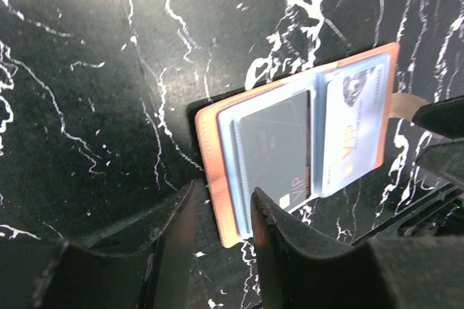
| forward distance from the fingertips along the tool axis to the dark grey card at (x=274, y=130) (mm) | 35 |
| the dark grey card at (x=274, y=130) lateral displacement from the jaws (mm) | 31 right |
